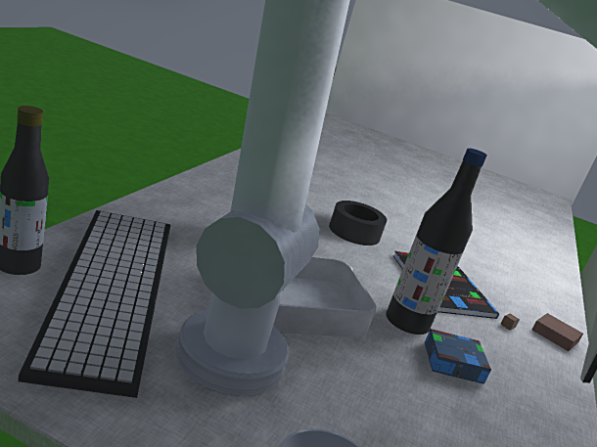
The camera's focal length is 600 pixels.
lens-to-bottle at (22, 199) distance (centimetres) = 78.4
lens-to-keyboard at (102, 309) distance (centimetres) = 78.9
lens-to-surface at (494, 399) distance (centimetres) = 86.8
